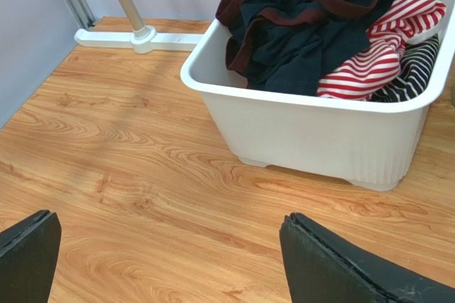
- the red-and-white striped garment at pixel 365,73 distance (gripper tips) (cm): 41
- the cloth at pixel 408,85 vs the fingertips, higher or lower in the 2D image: higher
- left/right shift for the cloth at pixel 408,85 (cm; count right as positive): 27
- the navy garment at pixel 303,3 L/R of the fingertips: right
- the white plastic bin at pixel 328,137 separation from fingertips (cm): 38
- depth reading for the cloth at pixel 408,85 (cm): 49
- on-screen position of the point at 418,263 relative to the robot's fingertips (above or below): below
